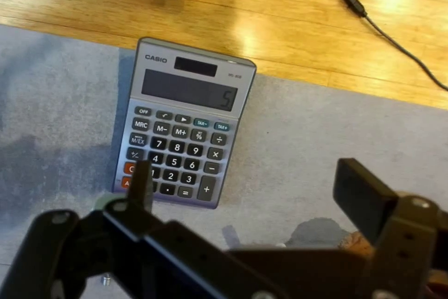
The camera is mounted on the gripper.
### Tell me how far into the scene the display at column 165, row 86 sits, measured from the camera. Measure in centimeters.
29.5 centimeters

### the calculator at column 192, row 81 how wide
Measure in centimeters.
10.2 centimeters

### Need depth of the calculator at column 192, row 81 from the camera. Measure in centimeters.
29.5 centimeters

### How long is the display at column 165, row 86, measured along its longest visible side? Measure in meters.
0.082 meters

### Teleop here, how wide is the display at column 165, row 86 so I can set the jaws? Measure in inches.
0.8 inches

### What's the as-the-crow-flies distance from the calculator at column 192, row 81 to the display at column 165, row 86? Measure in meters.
0.024 meters

